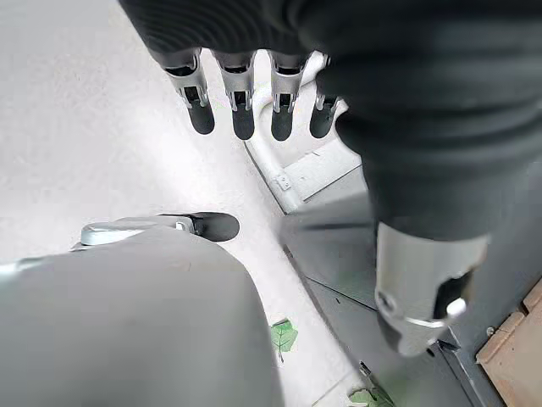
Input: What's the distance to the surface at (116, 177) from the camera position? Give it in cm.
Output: About 54 cm.
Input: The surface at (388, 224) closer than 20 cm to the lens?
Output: yes
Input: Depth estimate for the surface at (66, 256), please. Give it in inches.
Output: It's roughly 6 in from the lens.
